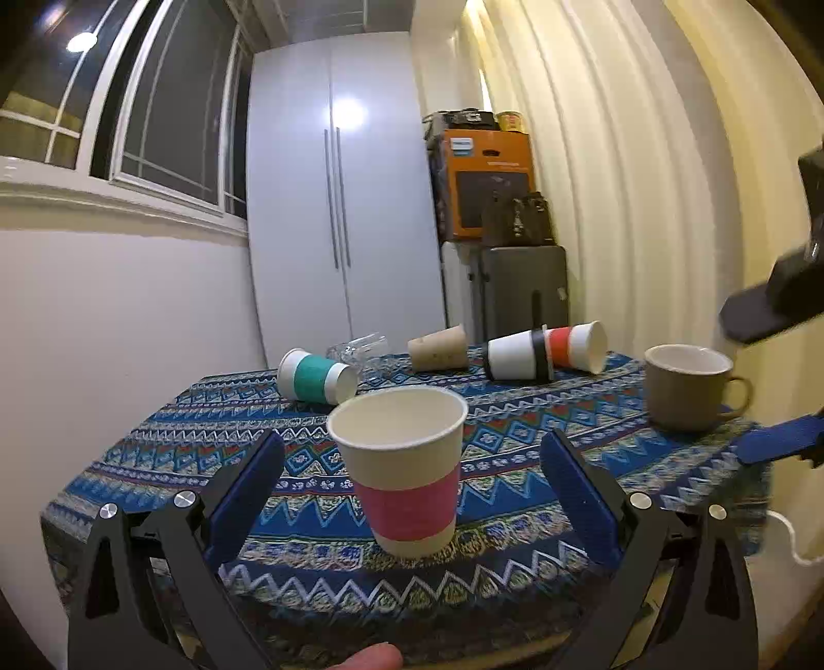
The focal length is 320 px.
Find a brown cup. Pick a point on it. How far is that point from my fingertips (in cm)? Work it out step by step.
Where the fingertips would meet: pixel (413, 428), depth ≈ 13.1 cm
Brown cup: pixel (442, 350), depth ≈ 47.6 cm
Ahead = object depth − fingertip depth = 47.6 − 13.1 = 34.5 cm
Right of the fingertips ≈ 4.2 cm
Down from the fingertips ≈ -2.7 cm
Distance = √(ahead² + right² + down²) = √(34.5² + 4.2² + (-2.7)²) = 34.9 cm
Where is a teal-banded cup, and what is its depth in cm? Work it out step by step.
Pixel: (307, 378)
Edge pixels: (310, 401), (324, 357)
Apparent size = √((324 − 310)² + (401 − 357)²) = 46 px
True size ≈ 6.0 cm
Depth = focal length × true size ÷ apparent size = 320 × 6.0 ÷ 46 = 41.7 cm
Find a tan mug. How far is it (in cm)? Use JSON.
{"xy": [685, 378], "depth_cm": 20.1}
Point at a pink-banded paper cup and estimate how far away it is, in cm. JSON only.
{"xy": [416, 517], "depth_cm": 15.1}
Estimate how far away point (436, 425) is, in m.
0.18
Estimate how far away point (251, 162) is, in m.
1.38
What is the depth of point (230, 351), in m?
1.28
